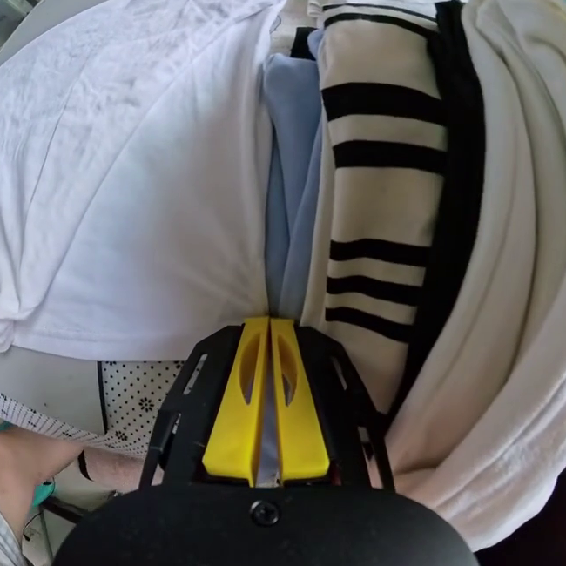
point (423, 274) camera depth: 9.5 centimeters
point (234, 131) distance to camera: 14.9 centimeters
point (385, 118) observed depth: 8.6 centimeters
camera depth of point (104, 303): 15.7 centimeters
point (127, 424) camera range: 16.4 centimeters
